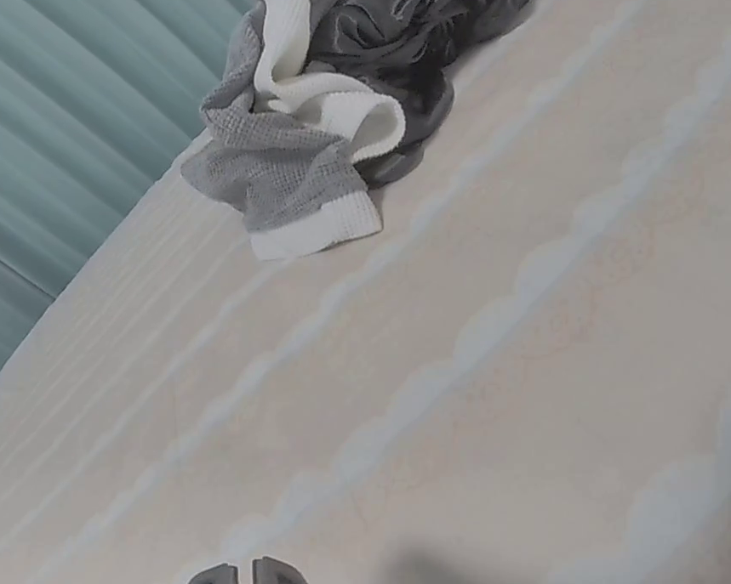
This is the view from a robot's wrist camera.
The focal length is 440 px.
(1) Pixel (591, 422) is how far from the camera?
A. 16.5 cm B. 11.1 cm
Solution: B
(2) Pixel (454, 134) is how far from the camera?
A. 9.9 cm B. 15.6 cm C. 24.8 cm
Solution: C
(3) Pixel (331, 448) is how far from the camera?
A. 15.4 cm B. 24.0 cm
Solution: A
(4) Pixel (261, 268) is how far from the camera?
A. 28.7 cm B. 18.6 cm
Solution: A
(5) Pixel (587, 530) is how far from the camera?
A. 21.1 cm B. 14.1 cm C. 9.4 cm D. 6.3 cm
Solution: C
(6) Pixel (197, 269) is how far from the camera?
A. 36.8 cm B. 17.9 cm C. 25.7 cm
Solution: A
